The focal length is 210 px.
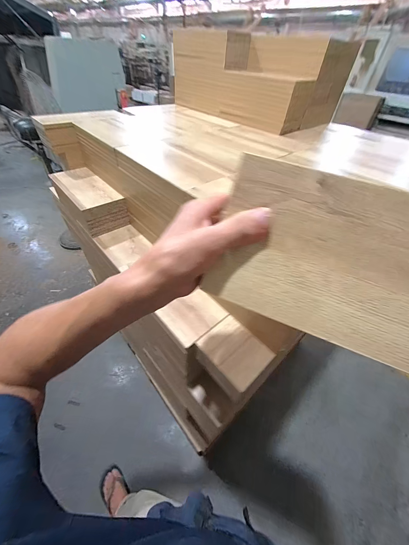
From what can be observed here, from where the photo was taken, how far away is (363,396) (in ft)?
4.987

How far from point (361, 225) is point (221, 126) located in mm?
818

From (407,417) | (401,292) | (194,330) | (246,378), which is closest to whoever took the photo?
(401,292)

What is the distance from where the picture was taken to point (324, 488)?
1.153 metres

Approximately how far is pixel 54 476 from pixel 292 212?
6.273ft

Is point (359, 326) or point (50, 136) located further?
point (50, 136)

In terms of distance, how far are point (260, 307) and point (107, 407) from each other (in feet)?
5.670

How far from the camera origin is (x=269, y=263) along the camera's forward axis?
0.634ft

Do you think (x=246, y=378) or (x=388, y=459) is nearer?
(x=246, y=378)

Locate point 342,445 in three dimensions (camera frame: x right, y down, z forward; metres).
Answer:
(0.879, 1.103, 1.370)

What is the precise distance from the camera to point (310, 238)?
18.1 centimetres

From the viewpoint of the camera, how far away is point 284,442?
1342 mm

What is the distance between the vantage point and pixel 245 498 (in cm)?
109.2

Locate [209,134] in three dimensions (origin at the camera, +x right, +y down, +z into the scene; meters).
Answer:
(0.018, -0.472, 0.733)

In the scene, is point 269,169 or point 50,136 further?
point 50,136

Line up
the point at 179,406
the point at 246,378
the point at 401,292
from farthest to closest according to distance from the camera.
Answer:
the point at 179,406 → the point at 246,378 → the point at 401,292

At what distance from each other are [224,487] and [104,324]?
142.8cm

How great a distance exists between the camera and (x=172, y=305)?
1.705 ft

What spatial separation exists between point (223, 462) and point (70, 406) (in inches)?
40.78

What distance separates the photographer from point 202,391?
619mm

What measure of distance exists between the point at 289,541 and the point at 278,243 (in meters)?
1.616

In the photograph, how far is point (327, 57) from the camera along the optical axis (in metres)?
0.714

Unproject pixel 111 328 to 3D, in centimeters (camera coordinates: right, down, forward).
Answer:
(-10.2, 6.2, 23.7)
